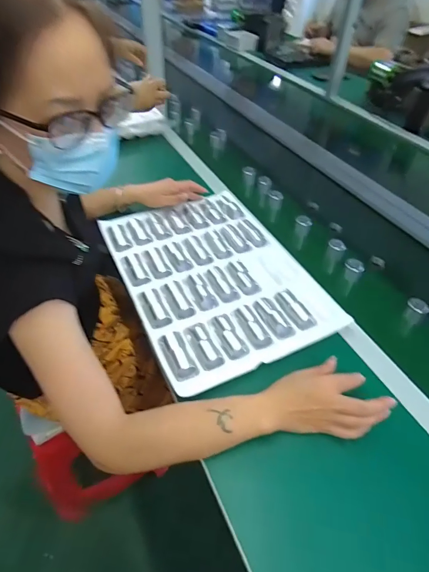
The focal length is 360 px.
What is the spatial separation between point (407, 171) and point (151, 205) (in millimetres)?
1089

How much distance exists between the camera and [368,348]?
0.59 m

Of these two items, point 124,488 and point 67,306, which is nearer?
point 67,306

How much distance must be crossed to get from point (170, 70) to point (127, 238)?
156.9 centimetres

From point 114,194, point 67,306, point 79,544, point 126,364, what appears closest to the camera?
point 67,306

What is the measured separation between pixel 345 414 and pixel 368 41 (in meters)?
1.99

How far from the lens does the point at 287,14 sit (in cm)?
192.3

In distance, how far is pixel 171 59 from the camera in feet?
6.06

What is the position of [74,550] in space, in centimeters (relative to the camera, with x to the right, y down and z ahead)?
(-37.3, 70.7, 96.2)

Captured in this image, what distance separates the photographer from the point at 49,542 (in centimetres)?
96.8

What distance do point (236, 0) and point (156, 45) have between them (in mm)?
1243

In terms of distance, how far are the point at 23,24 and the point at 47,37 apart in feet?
0.07

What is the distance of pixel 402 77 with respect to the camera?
128.4cm

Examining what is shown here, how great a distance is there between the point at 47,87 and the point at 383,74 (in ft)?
4.20

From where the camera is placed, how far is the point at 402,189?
1.44 metres

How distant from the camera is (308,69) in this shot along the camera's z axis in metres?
1.68

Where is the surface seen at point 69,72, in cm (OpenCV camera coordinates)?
(-14.3, -21.0, 35.5)

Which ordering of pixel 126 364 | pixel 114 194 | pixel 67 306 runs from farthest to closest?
pixel 114 194, pixel 126 364, pixel 67 306

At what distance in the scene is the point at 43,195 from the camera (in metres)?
0.52

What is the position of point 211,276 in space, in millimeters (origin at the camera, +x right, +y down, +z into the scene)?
(-5, -18, 667)

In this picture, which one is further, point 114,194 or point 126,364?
point 114,194

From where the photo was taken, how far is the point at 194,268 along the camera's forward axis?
2.241 feet

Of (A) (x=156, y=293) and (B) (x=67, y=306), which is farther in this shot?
(A) (x=156, y=293)
